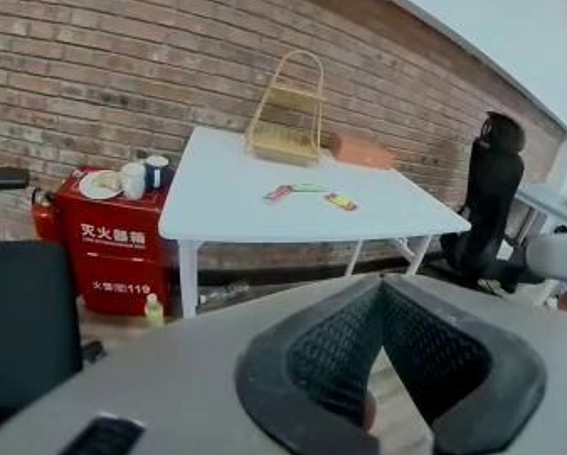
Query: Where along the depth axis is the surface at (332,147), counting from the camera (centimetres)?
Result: 99.0 centimetres.
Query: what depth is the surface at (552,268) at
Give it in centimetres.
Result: 8.8 centimetres.
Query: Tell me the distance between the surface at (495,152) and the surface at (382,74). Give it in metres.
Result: 0.656 metres.
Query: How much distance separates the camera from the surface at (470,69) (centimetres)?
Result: 91.5 centimetres.
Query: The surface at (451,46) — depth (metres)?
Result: 0.830 metres.
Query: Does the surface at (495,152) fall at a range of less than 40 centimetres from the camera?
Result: No.
